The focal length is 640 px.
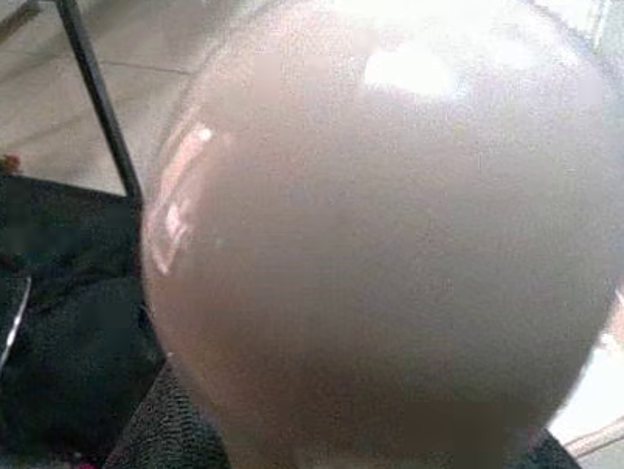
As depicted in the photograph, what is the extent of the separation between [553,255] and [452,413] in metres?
0.016

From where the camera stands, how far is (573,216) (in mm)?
58

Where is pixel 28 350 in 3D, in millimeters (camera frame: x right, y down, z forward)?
(-289, 118, 618)

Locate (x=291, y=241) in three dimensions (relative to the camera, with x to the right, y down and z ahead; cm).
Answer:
(-0.2, 0.1, 5.5)

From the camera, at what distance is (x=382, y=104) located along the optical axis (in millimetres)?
56

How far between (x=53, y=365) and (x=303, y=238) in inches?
25.16

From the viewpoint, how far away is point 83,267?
27.78 inches

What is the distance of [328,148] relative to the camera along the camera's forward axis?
0.056 metres

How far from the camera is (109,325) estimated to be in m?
0.654

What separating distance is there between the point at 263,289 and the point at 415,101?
0.82 inches

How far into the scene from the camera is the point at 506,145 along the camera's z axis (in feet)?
0.184

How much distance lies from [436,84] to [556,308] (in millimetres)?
22

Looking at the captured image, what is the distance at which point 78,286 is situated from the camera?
0.684 metres

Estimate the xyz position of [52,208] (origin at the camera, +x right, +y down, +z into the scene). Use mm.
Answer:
(-354, -34, 842)

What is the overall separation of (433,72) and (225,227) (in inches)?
0.89

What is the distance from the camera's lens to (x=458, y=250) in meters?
0.056

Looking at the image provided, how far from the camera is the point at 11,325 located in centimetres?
62.0
